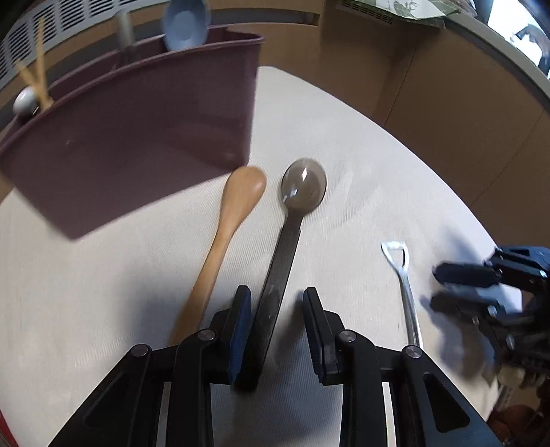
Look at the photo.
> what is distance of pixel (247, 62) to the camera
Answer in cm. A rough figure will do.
10 centimetres, roughly.
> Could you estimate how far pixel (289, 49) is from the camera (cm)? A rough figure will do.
The camera is 32 centimetres from pixel (289, 49).
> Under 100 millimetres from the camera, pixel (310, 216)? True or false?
False.
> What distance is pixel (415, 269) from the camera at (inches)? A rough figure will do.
Estimated at 6 inches.
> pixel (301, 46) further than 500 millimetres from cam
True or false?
False.
